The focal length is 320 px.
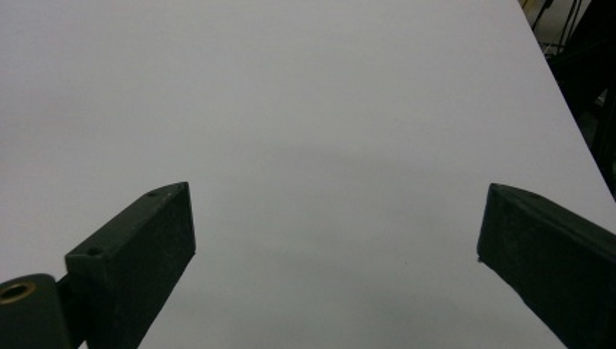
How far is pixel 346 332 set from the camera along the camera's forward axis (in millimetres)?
120

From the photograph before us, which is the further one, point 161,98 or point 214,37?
point 214,37

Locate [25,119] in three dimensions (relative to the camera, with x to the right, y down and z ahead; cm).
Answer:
(-16.8, -3.2, 18.7)

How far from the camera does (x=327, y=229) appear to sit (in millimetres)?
148

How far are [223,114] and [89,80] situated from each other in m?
0.101

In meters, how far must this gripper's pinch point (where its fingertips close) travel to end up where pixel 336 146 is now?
0.074

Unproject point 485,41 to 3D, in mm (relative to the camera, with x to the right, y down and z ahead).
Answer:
(152, -113, 267)

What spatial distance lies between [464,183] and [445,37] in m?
0.163

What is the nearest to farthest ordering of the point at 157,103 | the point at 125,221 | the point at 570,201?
the point at 125,221 < the point at 570,201 < the point at 157,103

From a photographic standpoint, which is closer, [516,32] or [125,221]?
[125,221]

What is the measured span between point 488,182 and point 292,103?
0.124m

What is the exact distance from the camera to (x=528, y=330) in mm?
122

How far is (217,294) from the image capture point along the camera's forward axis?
126 millimetres

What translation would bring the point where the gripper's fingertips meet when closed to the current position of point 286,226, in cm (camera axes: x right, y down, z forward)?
(-1.8, 1.8, 3.5)

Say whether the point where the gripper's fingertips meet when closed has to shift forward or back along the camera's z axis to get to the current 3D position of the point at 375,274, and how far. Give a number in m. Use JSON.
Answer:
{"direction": "forward", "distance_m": 0.022}

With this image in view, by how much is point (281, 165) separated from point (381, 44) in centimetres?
15.2

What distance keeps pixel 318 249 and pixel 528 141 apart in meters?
0.148

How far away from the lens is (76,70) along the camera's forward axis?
0.220m

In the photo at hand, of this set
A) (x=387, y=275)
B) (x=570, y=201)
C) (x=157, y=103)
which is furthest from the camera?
(x=157, y=103)

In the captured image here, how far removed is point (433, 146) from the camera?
185 mm

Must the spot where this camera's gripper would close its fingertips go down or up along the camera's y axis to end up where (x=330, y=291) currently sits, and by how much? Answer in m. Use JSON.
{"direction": "down", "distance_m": 0.041}

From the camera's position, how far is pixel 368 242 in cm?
14.4

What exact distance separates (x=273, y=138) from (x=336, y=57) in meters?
0.100

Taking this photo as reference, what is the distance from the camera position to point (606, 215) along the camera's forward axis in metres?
0.158

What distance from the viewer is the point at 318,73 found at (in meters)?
0.228

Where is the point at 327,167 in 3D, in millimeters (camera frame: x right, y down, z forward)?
(11, -3, 171)

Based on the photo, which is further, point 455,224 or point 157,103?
point 157,103
